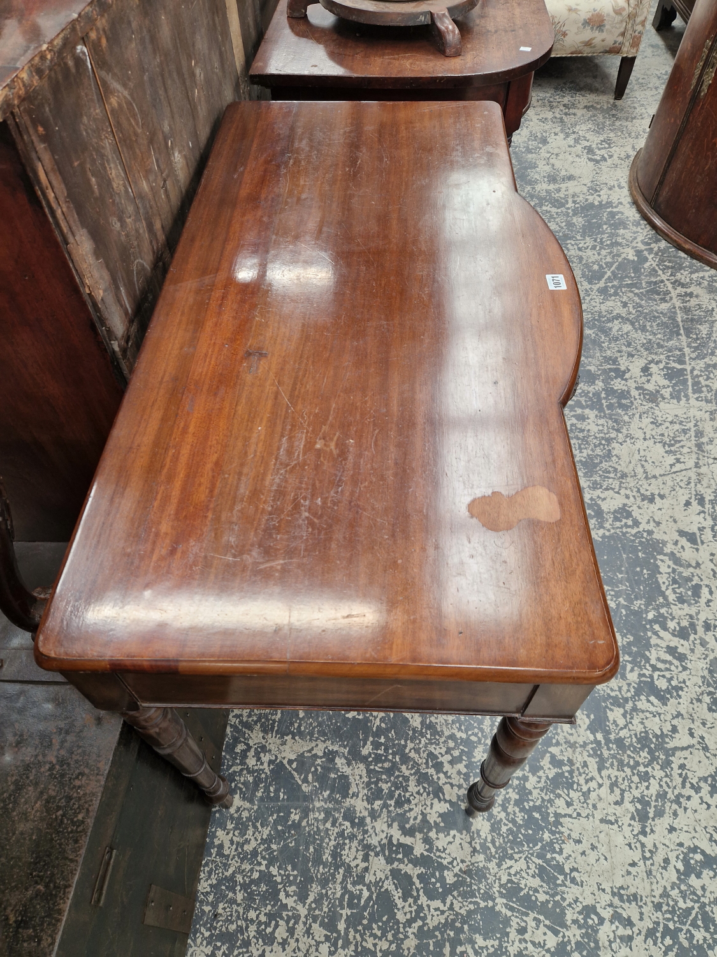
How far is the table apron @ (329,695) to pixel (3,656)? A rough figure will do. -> 455 millimeters
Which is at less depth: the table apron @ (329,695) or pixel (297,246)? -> the table apron @ (329,695)
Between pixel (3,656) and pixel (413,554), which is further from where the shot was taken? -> pixel (3,656)
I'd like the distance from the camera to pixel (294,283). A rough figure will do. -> 941 millimeters
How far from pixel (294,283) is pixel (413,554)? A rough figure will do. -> 389 millimeters
